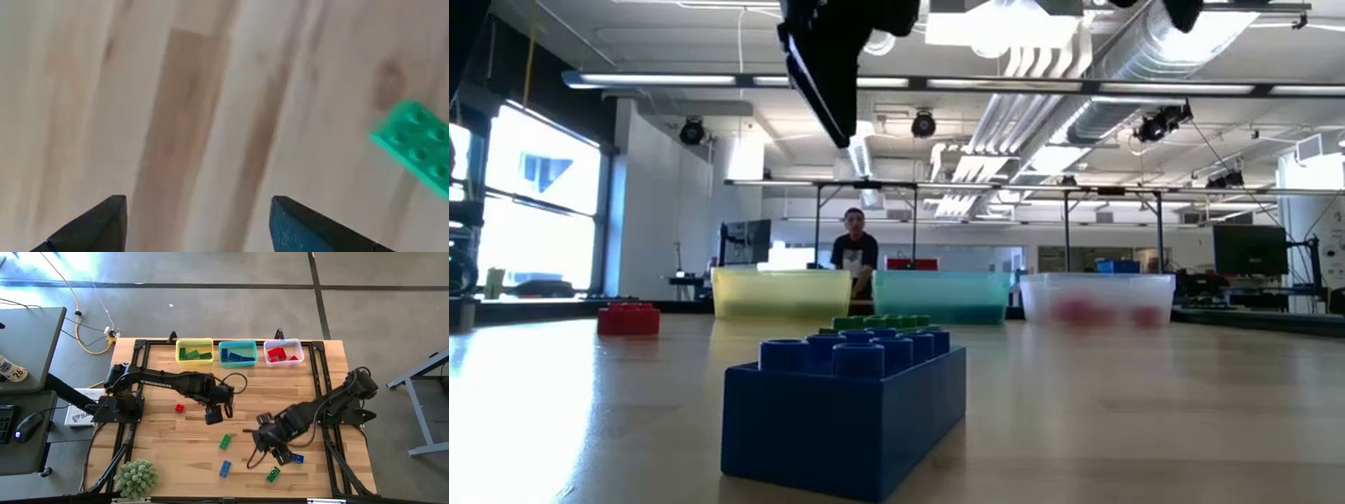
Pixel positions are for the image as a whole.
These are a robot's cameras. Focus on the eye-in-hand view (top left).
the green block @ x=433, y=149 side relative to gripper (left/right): Right
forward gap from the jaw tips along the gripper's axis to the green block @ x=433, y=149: 0.115 metres
